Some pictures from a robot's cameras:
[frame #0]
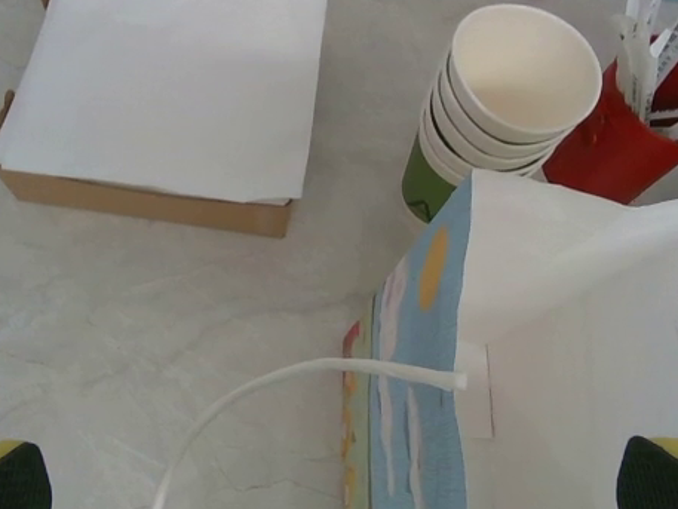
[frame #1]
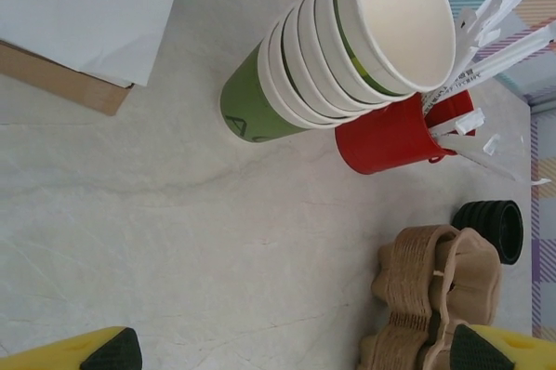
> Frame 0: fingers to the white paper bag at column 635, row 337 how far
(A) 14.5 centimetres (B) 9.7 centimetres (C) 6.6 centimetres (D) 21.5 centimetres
D
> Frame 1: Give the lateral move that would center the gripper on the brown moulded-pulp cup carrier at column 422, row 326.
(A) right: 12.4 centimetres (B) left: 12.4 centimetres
A
